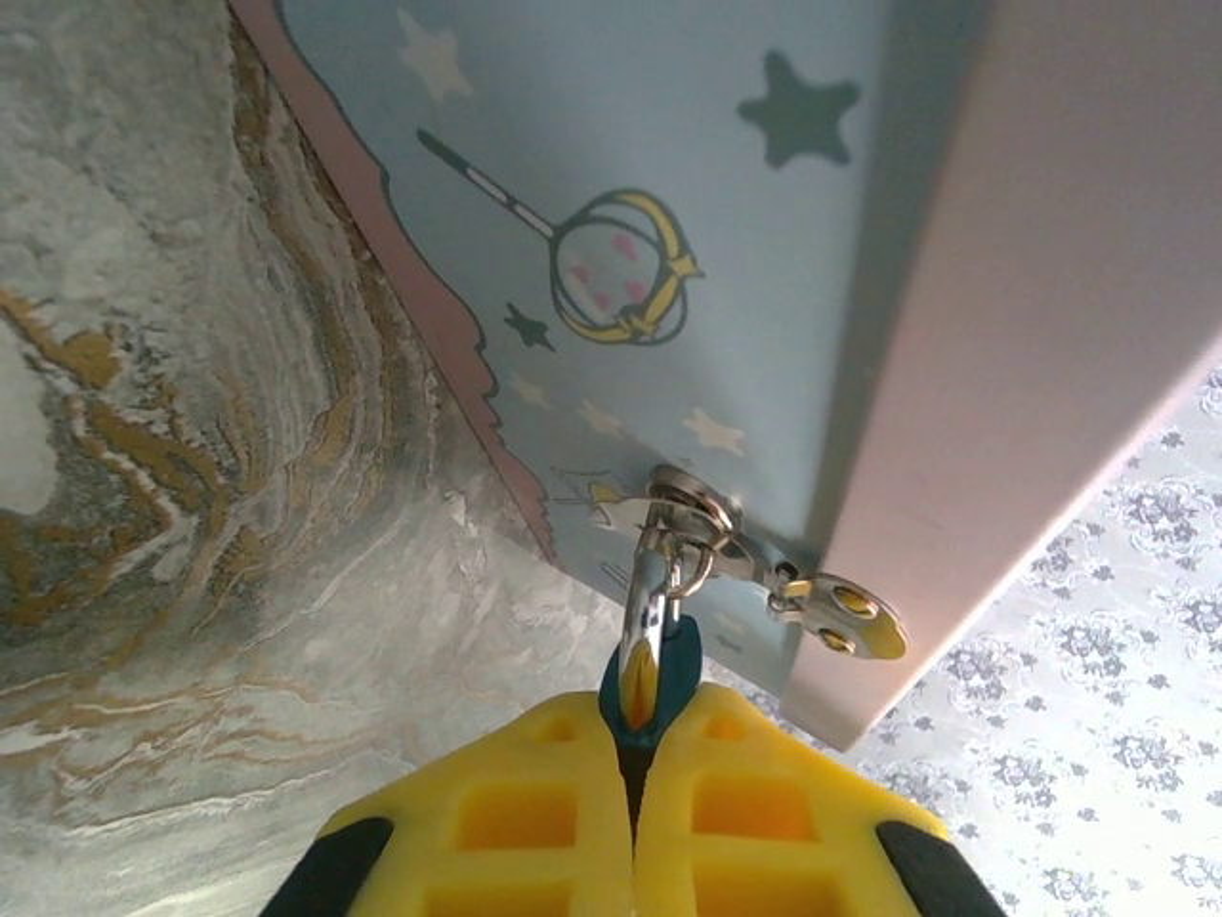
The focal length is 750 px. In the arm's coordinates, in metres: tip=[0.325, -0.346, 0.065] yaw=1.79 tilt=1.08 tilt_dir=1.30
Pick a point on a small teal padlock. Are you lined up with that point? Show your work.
Small teal padlock: pixel (682, 658)
Going straight down, the gripper lands at: (349, 571)
Offset right in the picture ~ 0.009 m
Offset up in the picture ~ 0.009 m, after correcting for the viewing angle (in raw pixels, the point is below the landing spot)
Picture right, in the arm's axes = (cos(yaw), sin(yaw)) = (cos(1.79), sin(1.79)) = (-0.217, 0.976)
Picture up, in the arm's axes = (-sin(yaw), cos(yaw)) = (-0.976, -0.217)
Move = offset right * picture right + offset up * picture up = 0.009 * (-0.217, 0.976) + 0.009 * (-0.976, -0.217) = (-0.011, 0.007) m
Goal = tip + move = (0.325, -0.346) + (-0.011, 0.007) = (0.314, -0.339) m
Length of the move = sqrt((-0.011)**2 + 0.007**2) = 0.013 m
Lined up (within 0.02 m)? 0.013 < 0.02, so yes
